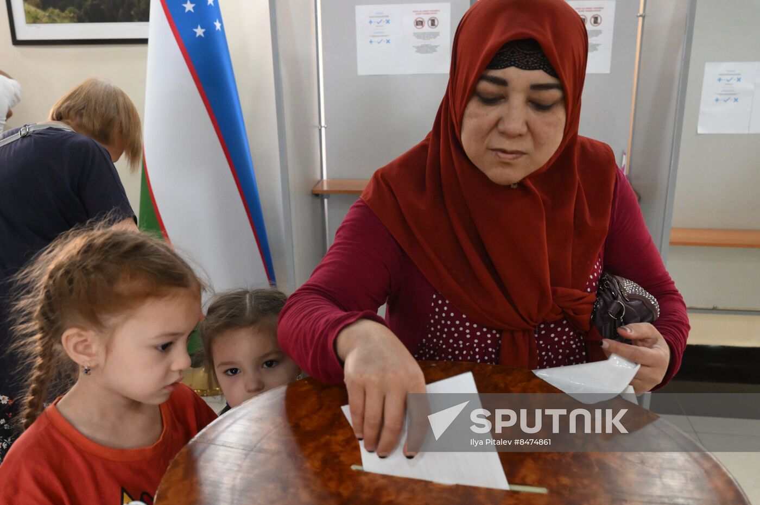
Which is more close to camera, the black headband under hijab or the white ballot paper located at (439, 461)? The white ballot paper
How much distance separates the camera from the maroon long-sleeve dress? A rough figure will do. Approx. 125 centimetres
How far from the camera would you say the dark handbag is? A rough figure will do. Approx. 122 centimetres
